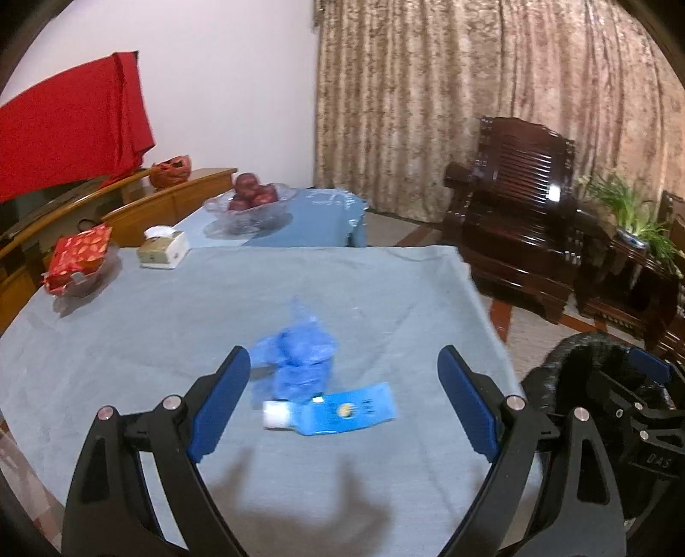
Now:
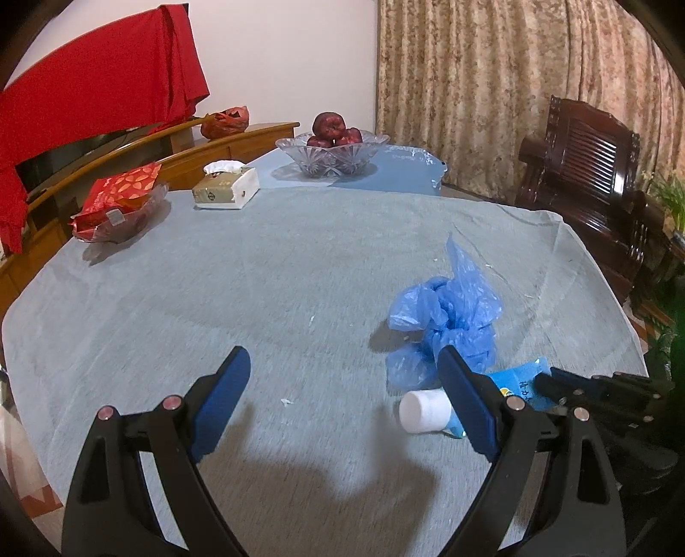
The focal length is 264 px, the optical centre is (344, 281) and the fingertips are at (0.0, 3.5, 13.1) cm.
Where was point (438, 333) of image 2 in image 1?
[281, 368]
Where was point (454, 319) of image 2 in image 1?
[290, 359]
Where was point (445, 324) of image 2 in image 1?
[284, 362]
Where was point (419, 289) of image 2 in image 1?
[267, 339]
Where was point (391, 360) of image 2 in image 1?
[256, 386]
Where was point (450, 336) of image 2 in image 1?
[284, 370]
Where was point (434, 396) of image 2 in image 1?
[275, 404]
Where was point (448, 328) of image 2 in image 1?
[287, 365]
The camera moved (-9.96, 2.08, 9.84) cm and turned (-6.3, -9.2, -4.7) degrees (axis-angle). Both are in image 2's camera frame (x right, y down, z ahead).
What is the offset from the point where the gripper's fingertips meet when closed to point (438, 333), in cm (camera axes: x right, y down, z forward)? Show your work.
In image 1: (281, 368)
Lens distortion: too large to triangulate
Depth ~ 17.8 cm
Right of the camera ~ 6.7 cm
Down from the camera ~ 3.8 cm
From the fingertips = (right, down, depth) - fingertips = (6.7, 3.8, 17.8) - (0.0, 3.5, 13.1) = (6.7, 0.3, 4.7) cm
Would the fingertips close on that exact spot? no
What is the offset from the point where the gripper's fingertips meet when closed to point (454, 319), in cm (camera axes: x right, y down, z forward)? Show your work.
In image 1: (290, 359)
Lens distortion: too large to triangulate
Depth ~ 18.1 cm
Right of the camera ~ 8.0 cm
Down from the camera ~ 2.8 cm
From the fingertips = (right, down, depth) - fingertips = (8.0, 2.8, 18.1) - (0.0, 3.5, 13.1) = (8.0, -0.7, 5.0) cm
Would the fingertips close on that exact spot? no
